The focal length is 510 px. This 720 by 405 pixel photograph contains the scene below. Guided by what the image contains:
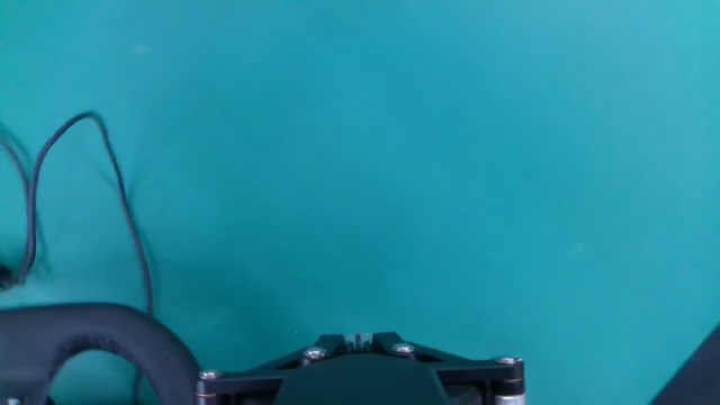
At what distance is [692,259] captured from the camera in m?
0.420

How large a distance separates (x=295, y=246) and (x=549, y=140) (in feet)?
0.748

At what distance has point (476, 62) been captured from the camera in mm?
414

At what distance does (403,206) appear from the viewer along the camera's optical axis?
1.390 feet

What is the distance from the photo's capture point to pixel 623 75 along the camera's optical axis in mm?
412

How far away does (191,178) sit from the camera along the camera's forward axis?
1.399 feet

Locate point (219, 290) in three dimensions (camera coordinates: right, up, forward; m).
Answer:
(-0.123, -0.069, 0.433)

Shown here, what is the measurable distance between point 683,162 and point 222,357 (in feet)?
1.365

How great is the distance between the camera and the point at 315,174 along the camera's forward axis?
0.424m

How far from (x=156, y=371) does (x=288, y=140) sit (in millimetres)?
203

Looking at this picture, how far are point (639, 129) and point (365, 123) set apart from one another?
0.223 m

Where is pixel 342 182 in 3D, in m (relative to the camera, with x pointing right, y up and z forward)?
(-0.018, 0.022, 0.423)

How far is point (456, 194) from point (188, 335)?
25.7 centimetres

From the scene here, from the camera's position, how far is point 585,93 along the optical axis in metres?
0.414

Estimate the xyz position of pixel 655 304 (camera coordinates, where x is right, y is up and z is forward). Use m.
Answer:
(0.242, -0.079, 0.424)

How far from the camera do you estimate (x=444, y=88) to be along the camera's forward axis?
416 millimetres

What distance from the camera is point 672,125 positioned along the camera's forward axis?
1.357 feet
